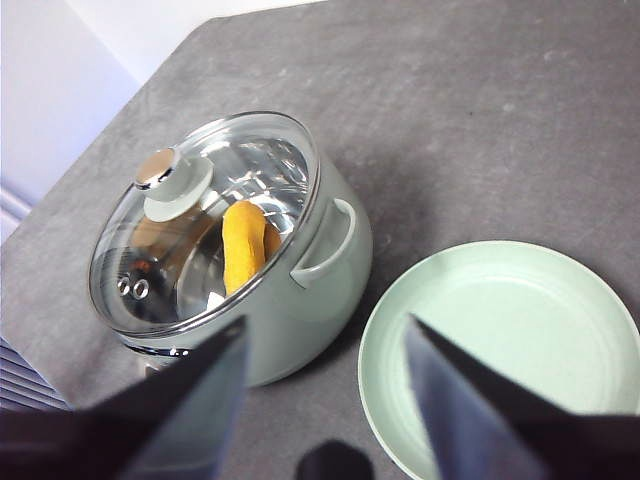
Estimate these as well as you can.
In photo terms, if a rope tied to the lid is pulled rightwards, does the lid move away from the centre or toward the centre? Answer: toward the centre
Drag the lid horizontally toward the nearest side edge of the frame. Which of its sides is at the front, right or left? Answer: left
Seen through the front of a slide of this image, which side holds the plate near (518,304), right or left? Answer: right
